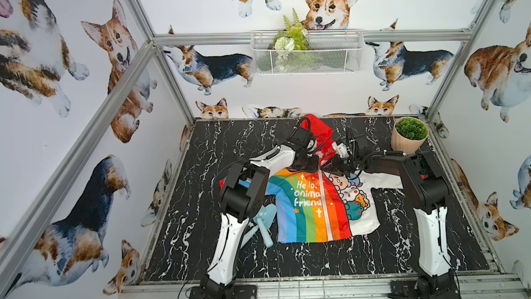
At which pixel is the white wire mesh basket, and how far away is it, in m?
(344, 54), 0.873 m
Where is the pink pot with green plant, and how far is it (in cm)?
(409, 134), 102.8 cm
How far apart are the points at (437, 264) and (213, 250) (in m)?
0.678
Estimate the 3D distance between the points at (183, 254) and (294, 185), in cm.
44.3
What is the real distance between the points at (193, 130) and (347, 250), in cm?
88.3
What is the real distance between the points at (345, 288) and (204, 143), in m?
0.820
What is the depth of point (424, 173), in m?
0.654
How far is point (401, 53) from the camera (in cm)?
104.3
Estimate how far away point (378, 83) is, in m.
1.140
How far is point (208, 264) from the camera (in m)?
0.820
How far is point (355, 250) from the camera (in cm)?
84.5
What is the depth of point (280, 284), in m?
0.783
